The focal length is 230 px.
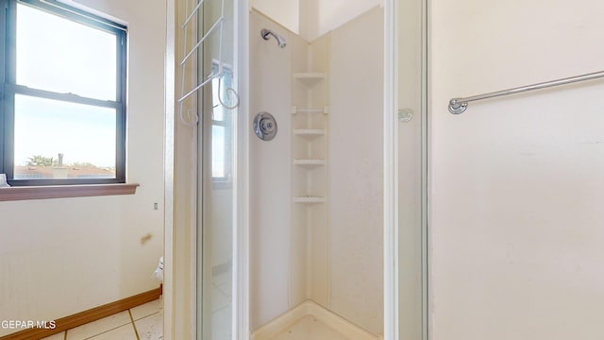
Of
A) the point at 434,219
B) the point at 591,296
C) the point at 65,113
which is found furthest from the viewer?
the point at 65,113

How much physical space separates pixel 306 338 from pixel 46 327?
1.68 m

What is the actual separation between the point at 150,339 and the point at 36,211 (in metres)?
1.12

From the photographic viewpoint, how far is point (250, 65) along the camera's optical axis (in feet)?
4.78

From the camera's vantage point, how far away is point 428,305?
2.74 feet

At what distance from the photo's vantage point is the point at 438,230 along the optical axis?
0.83m

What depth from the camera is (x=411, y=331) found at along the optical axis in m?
0.71

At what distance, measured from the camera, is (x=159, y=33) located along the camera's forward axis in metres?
2.04

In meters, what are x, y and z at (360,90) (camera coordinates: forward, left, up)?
(1.54, -0.38, 0.53)

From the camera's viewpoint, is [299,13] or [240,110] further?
[299,13]

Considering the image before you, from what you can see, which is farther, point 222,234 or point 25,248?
point 25,248

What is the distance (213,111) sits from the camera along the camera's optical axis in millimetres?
963

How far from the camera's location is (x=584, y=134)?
582 mm

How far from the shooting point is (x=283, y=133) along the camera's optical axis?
166 centimetres

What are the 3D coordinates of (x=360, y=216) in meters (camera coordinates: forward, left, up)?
(1.54, -0.39, -0.31)

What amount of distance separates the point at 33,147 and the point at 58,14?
0.98 meters

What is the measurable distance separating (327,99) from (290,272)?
1291mm

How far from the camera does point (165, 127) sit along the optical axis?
1053mm

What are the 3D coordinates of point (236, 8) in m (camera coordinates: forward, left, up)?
(0.73, 0.20, 0.50)

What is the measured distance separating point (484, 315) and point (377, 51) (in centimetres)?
137

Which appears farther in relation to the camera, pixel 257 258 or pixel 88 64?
pixel 88 64

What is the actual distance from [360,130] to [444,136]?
75 centimetres

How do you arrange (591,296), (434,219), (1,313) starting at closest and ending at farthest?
(591,296) → (434,219) → (1,313)
